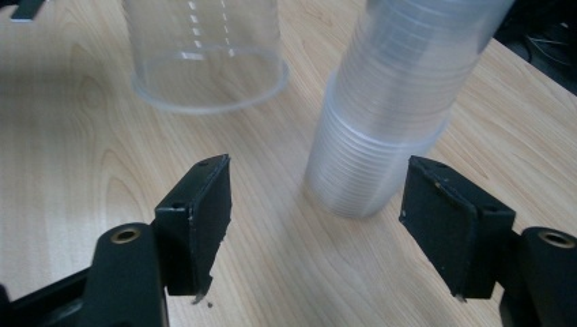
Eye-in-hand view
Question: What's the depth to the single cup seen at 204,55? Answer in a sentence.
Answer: Seen from the camera, the single cup seen at 204,55 lies at a depth of 31.6 centimeters.

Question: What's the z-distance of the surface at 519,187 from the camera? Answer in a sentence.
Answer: The z-distance from the camera to the surface at 519,187 is 25.7 centimeters.

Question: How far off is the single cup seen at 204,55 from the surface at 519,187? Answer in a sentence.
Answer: Measured point to point, the surface at 519,187 and the single cup seen at 204,55 are 32.8 centimeters apart.

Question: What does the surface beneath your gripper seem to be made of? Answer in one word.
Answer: Wood

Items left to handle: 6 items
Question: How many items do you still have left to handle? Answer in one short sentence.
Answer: I have 6 items left to handle.

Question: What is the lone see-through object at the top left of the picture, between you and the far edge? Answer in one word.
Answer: Cup

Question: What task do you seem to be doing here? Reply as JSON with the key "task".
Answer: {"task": "stacking cups"}

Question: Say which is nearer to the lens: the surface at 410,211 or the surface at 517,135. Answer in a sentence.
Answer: Comparing the surface at 410,211 with the surface at 517,135, the nearer to the camera is the surface at 410,211.

